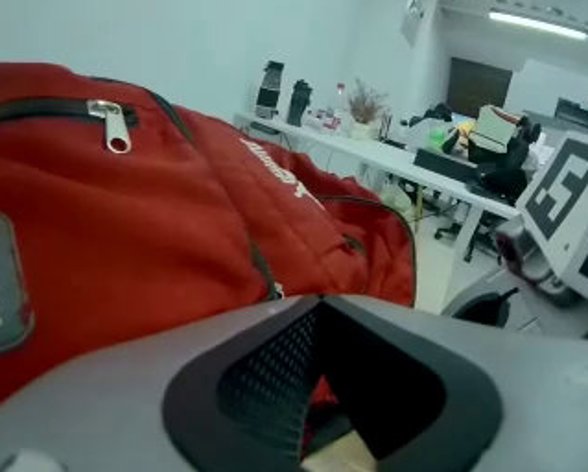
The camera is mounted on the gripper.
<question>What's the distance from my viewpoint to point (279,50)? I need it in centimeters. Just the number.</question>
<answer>109.1</answer>
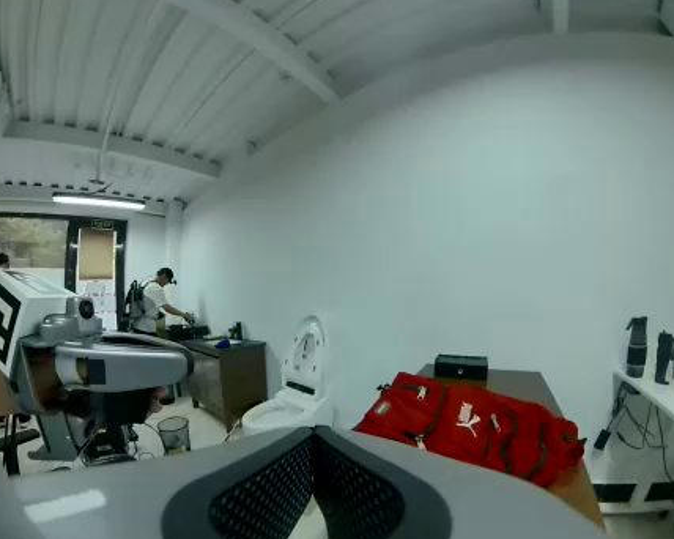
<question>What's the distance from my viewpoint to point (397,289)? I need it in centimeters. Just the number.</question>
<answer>137.6</answer>
